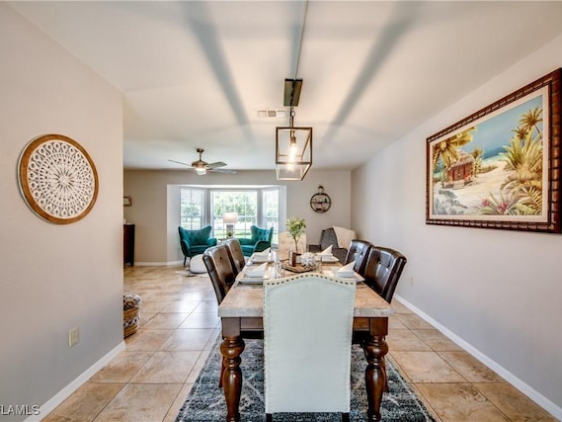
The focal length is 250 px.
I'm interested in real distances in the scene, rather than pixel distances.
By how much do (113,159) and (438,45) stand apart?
2671mm

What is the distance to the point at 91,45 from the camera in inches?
68.3

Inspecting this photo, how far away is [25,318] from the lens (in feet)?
5.01

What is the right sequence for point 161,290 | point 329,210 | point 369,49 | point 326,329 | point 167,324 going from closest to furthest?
point 326,329 < point 369,49 < point 167,324 < point 161,290 < point 329,210

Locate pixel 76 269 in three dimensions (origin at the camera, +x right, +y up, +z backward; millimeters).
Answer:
(-1493, -428, -1880)

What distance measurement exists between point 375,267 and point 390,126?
2.02m

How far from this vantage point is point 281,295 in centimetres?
120

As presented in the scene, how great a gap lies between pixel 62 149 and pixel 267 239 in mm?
5131

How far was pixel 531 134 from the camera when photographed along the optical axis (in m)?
1.66

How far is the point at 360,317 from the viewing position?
1421mm

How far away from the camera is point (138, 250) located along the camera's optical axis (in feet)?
21.0

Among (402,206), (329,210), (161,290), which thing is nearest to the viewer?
(402,206)

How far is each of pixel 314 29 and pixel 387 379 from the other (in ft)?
8.19

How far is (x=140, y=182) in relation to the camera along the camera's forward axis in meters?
6.44

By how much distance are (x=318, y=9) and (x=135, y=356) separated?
3.01m

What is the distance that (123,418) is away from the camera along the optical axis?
1598 mm

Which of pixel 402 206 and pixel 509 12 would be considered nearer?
pixel 509 12

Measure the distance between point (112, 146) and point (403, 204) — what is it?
11.5ft

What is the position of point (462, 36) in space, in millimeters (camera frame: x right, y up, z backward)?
(1157, 1109, -1563)

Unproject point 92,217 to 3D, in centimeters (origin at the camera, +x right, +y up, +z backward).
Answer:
(-148, -6, -202)

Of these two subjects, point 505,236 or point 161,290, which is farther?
point 161,290

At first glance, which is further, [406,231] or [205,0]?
[406,231]

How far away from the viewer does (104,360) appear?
215 cm
